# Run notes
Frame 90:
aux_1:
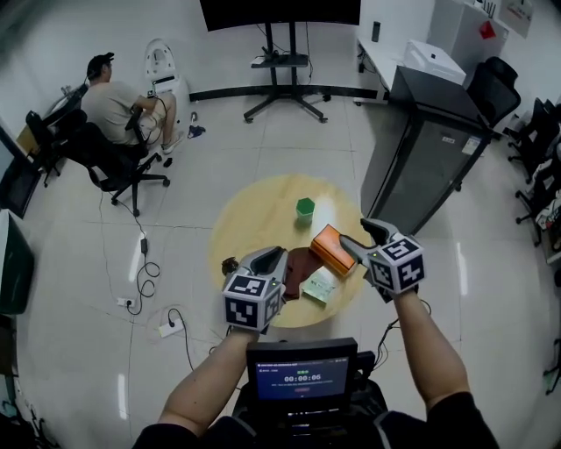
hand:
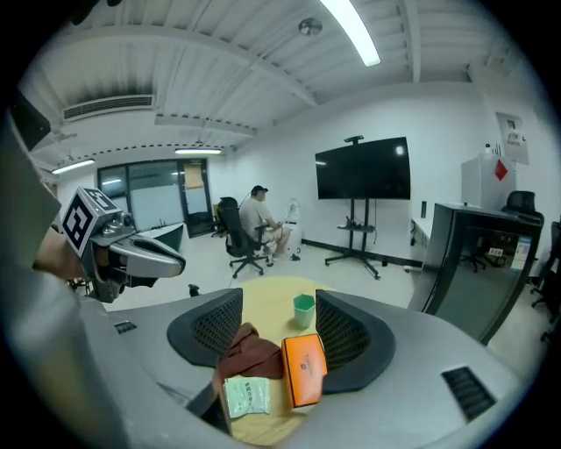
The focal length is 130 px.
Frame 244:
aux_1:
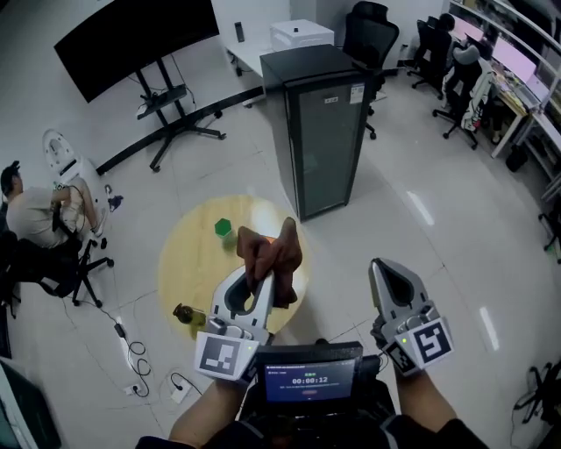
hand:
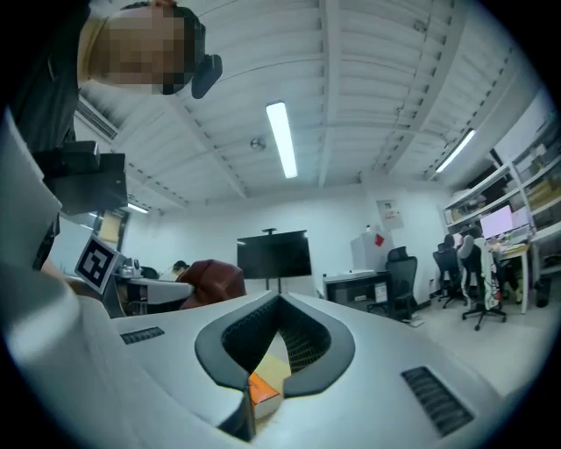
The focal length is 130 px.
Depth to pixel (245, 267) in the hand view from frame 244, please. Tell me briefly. Approximately 278 centimetres.
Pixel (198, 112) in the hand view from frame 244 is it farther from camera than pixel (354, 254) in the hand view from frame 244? no
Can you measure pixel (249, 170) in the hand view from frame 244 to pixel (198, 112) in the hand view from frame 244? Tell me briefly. About 175 centimetres.
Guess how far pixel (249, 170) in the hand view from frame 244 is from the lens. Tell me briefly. 319 centimetres.
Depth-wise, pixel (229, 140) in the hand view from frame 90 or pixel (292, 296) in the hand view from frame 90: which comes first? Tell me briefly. The nearer one is pixel (292, 296) in the hand view from frame 90.
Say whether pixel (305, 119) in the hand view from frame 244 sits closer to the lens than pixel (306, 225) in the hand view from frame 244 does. yes
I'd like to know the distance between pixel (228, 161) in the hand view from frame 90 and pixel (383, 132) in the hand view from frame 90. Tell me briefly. Around 621 centimetres.
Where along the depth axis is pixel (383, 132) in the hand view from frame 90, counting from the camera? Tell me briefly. The depth is 181 centimetres.
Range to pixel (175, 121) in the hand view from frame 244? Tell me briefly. Roughly 167 centimetres.
